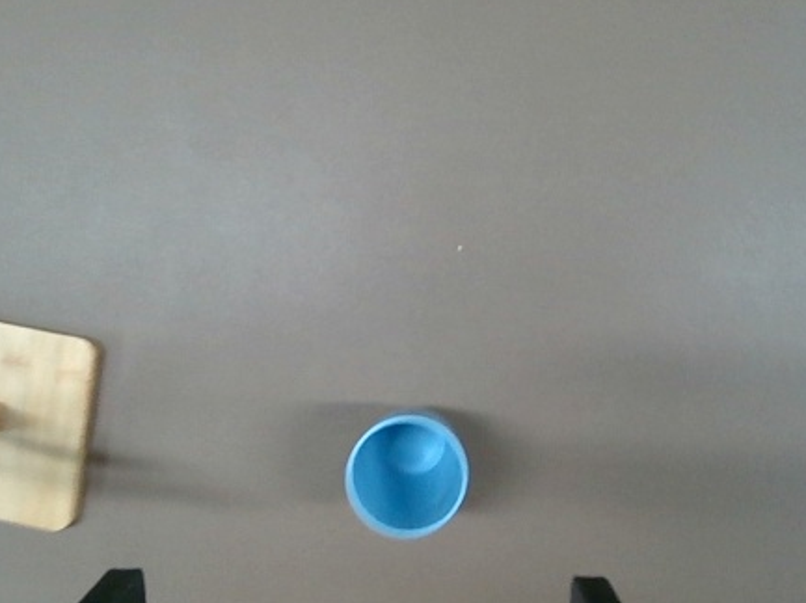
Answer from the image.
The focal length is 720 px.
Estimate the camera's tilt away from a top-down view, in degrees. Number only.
3
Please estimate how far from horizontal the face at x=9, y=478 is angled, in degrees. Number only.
0
